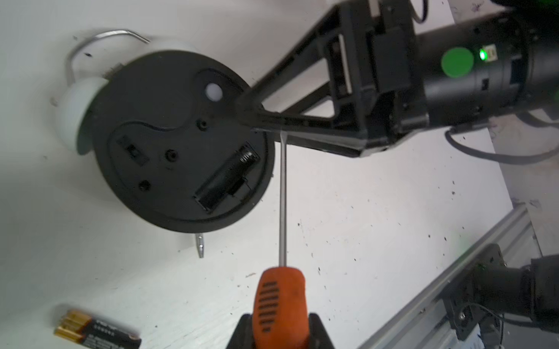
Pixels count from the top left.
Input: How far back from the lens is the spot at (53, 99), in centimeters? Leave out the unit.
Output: 18.2
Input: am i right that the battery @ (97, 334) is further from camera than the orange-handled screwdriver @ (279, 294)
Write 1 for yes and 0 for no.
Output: 1
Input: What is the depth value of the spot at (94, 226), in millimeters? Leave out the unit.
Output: 180
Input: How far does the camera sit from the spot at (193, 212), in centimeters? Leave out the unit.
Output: 16.6
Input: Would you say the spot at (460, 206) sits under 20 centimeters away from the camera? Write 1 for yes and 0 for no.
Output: 0
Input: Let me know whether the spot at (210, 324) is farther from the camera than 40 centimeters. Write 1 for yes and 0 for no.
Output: 0
